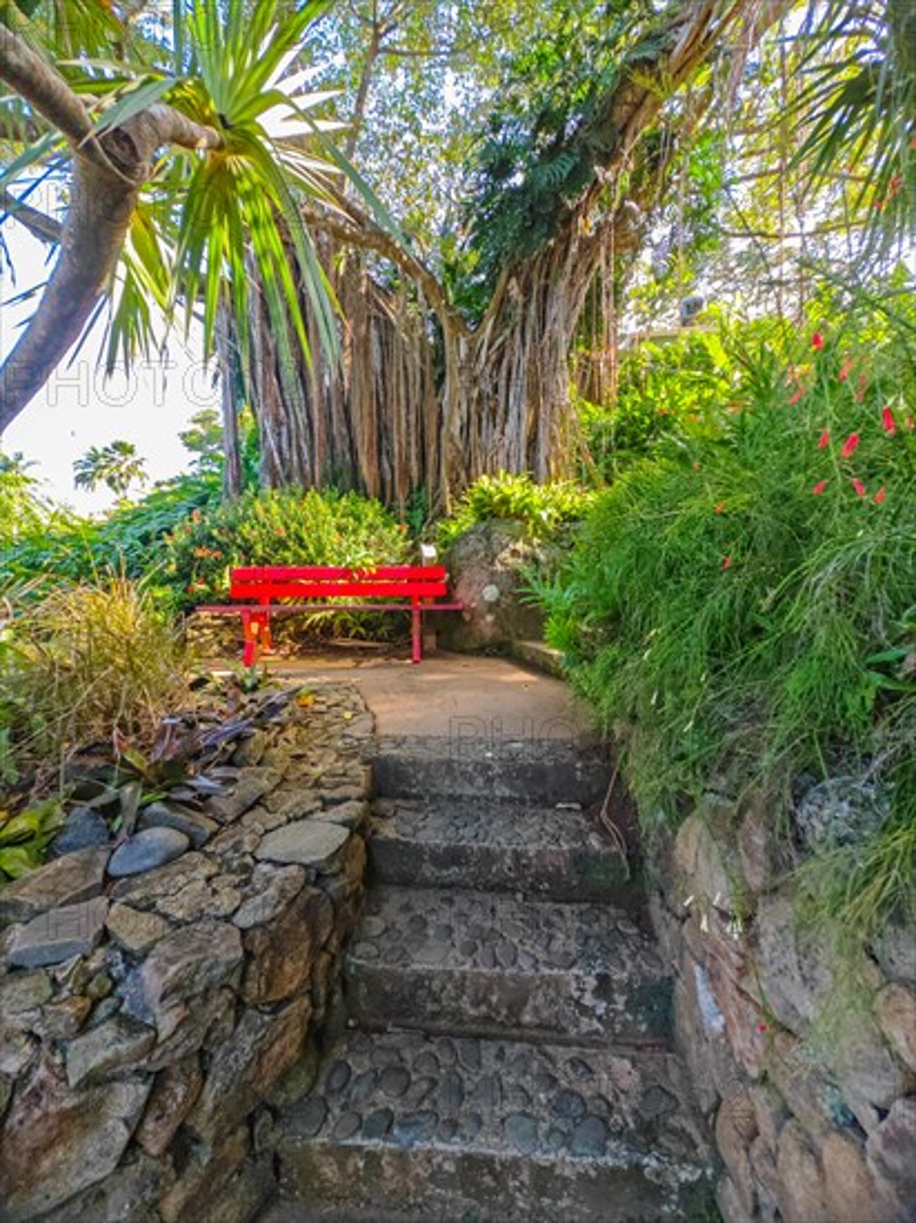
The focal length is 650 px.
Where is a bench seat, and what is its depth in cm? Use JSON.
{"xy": [327, 590], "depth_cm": 436.8}
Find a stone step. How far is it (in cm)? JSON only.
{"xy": [505, 968], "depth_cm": 225.3}
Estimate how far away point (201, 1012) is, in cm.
195.9
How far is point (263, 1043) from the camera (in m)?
2.046
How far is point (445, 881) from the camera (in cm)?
252.5
